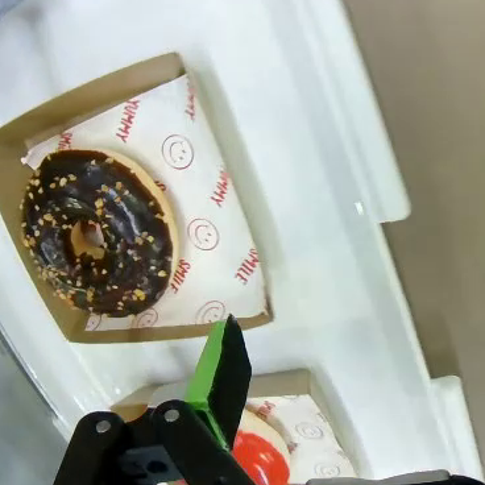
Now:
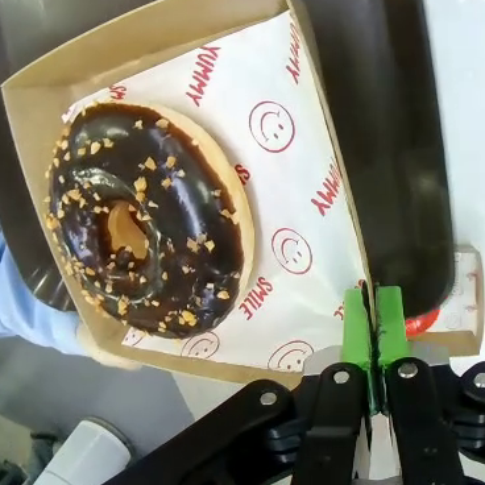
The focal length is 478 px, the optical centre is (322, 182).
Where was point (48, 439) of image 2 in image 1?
out of view
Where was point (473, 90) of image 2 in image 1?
[277, 59]
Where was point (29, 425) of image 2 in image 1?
out of view
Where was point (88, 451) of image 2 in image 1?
out of view
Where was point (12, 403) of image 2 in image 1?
out of view
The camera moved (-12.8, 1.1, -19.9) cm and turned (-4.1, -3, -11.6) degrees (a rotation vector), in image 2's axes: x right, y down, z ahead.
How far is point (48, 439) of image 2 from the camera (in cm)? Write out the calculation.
Same point in image 1: out of view, so can't triangulate
Estimated depth ≈ 272.7 cm
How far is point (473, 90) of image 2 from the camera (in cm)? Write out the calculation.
Same point in image 1: (277, 59)
Lens distortion: too large to triangulate
Estimated depth ≈ 39.7 cm
